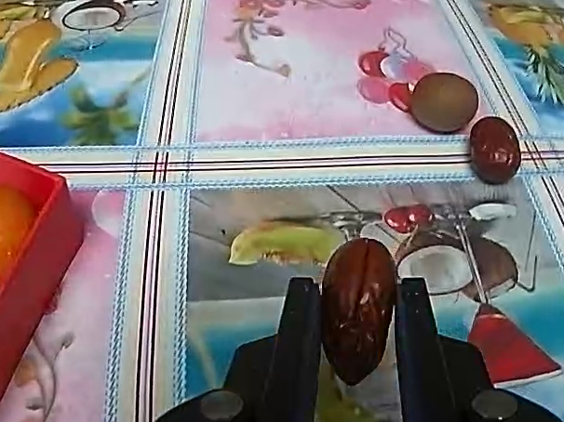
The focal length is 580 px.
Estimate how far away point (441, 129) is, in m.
0.213
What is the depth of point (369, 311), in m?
0.107
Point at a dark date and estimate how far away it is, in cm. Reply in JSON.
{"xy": [360, 283], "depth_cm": 11.1}
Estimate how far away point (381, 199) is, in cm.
19.2
